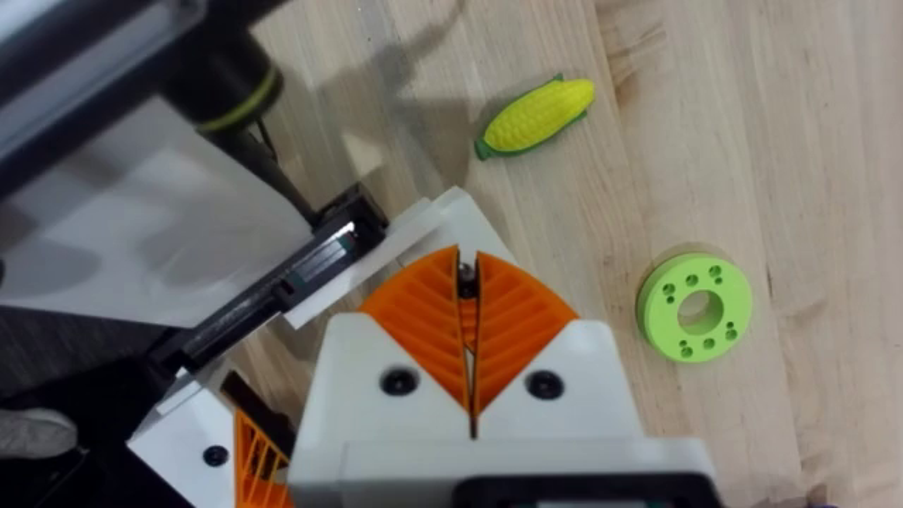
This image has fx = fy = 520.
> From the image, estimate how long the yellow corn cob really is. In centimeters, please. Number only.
9.1
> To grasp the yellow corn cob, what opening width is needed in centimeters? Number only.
3.3
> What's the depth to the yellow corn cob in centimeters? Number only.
34.8
